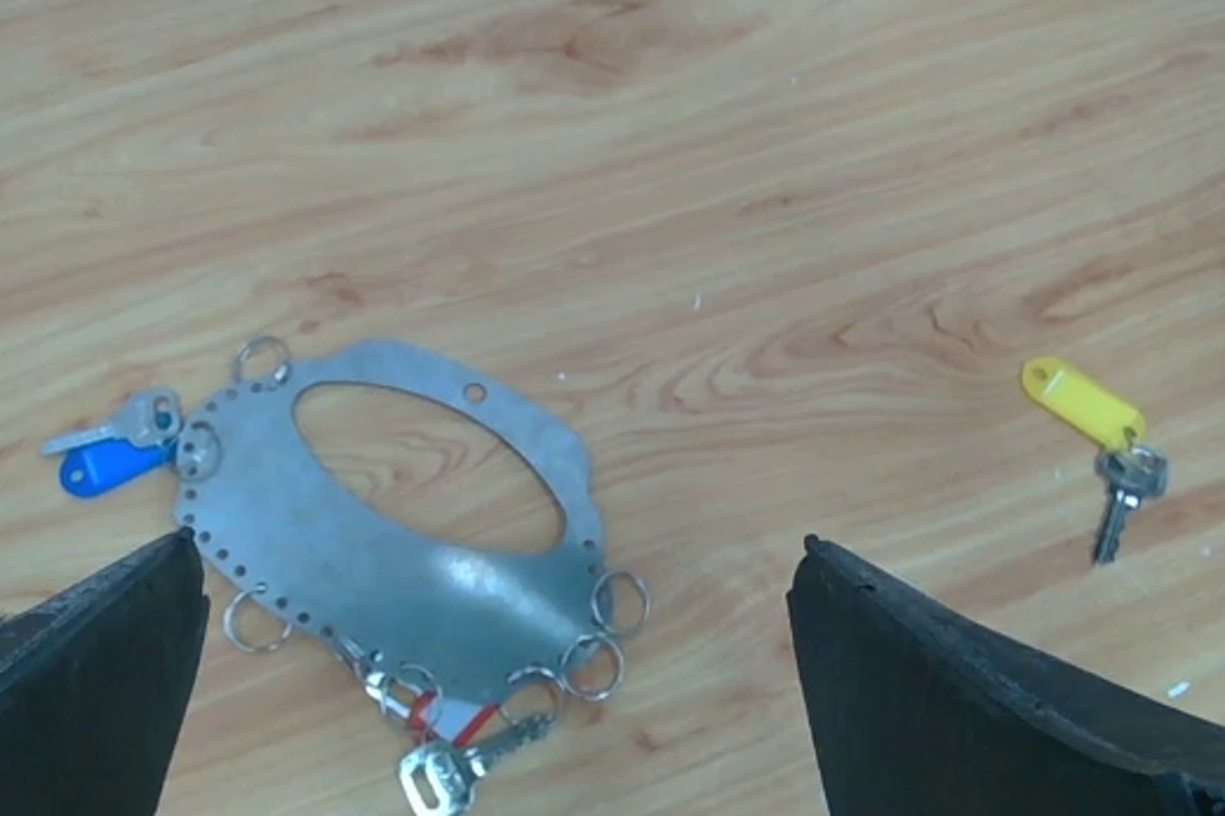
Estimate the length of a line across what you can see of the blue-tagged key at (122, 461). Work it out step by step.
Real span ≈ 4.4 cm
Edge pixels: (59, 478), (173, 449)
Span in the image = √((173 − 59)² + (478 − 449)²) = 118 px
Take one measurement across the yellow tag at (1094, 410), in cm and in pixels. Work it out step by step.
Real span ≈ 4.9 cm
Edge pixels: (1024, 364), (1136, 438)
Span in the image = √((1136 − 1024)² + (438 − 364)²) = 134 px
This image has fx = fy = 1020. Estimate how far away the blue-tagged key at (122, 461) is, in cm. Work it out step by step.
Depth = focal length × real span ÷ span in the image = 1020 × 4.4 ÷ 118 = 38.0 cm
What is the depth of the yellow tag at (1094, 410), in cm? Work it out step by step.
Depth = focal length × real span ÷ span in the image = 1020 × 4.9 ÷ 134 = 37.3 cm
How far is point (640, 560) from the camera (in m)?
0.368
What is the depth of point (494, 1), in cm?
47.4
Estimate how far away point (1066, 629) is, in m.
0.357
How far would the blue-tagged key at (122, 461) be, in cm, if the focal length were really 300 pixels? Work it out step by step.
Depth = focal length × real span ÷ span in the image = 300 × 4.4 ÷ 118 = 11.2 cm
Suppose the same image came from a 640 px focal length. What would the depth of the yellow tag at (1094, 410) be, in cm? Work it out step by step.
Depth = focal length × real span ÷ span in the image = 640 × 4.9 ÷ 134 = 23.4 cm
